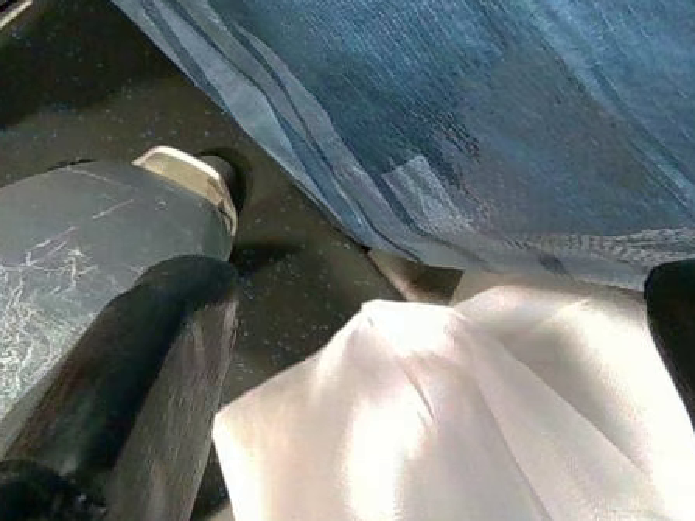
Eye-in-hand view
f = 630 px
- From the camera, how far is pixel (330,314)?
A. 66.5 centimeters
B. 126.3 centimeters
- A. 66.5 centimeters
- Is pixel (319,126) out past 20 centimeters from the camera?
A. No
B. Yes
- B. Yes
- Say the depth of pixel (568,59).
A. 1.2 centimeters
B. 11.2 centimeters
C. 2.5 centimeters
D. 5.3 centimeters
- B. 11.2 centimeters
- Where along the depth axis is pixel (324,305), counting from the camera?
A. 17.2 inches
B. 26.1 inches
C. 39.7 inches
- B. 26.1 inches
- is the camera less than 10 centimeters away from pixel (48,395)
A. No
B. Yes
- B. Yes
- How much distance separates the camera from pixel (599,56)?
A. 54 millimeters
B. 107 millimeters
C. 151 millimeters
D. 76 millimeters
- B. 107 millimeters
